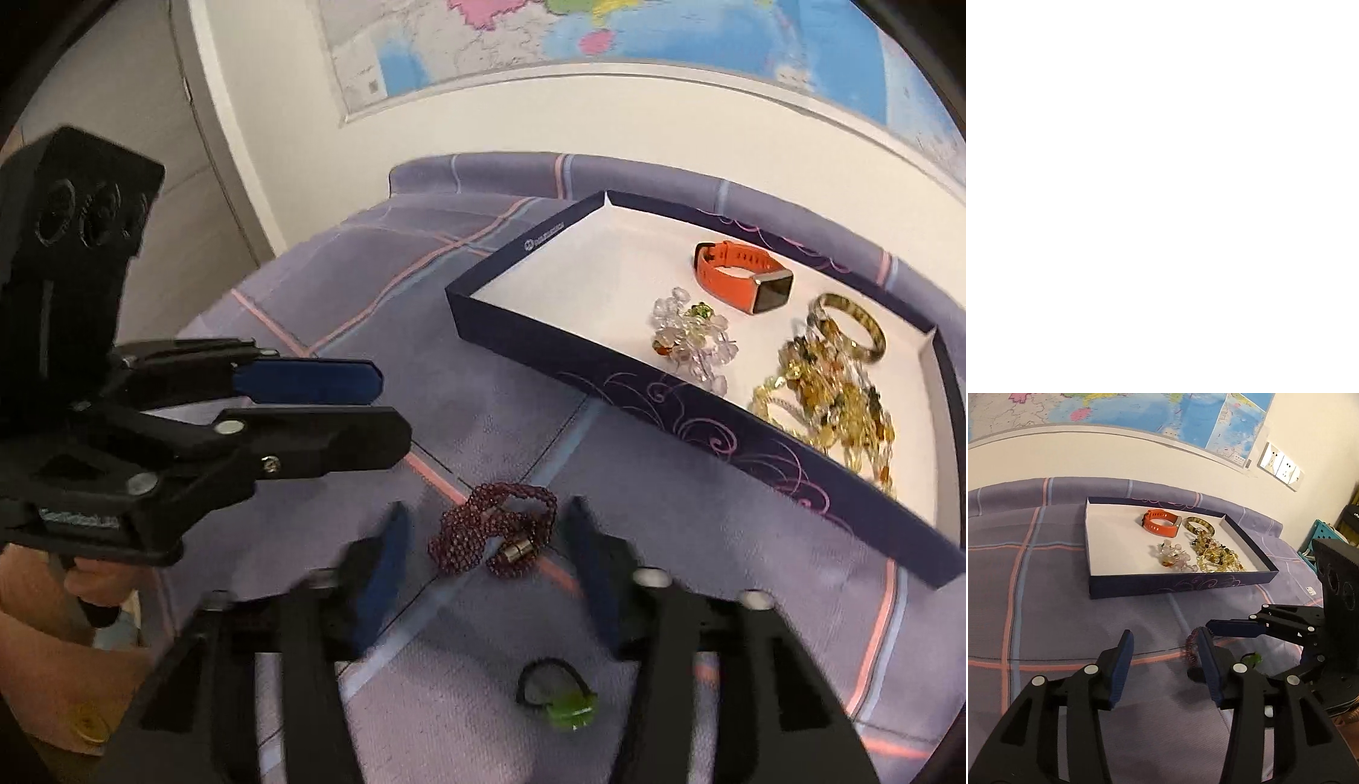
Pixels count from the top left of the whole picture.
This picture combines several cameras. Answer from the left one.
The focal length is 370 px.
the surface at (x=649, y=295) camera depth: 19.4 centimeters
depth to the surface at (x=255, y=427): 7.8 centimeters
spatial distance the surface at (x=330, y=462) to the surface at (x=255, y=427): 2.2 centimeters
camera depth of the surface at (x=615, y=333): 17.8 centimeters
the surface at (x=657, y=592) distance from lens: 6.7 centimeters
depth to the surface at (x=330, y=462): 8.9 centimeters
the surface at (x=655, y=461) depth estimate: 13.2 centimeters
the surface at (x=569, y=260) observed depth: 23.1 centimeters
